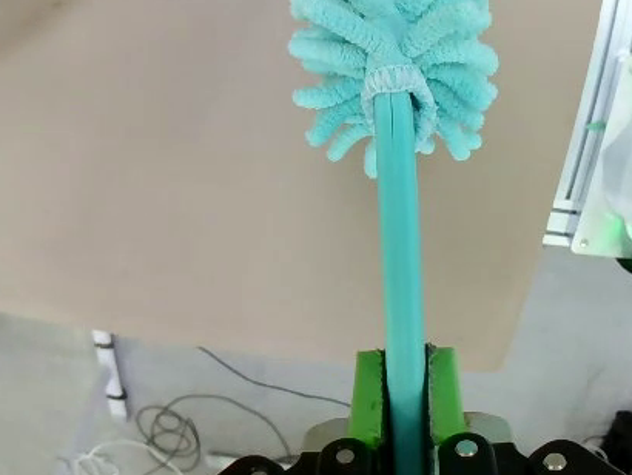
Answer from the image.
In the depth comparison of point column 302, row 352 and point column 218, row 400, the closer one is point column 302, row 352.
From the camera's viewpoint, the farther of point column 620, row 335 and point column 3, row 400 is point column 3, row 400.
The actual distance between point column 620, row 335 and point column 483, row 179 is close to 1.40m.
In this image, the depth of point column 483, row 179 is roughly 0.44m.
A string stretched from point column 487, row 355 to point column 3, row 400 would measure 2.09m.
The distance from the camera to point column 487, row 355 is 0.53m.
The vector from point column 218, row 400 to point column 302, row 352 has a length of 1.35m.
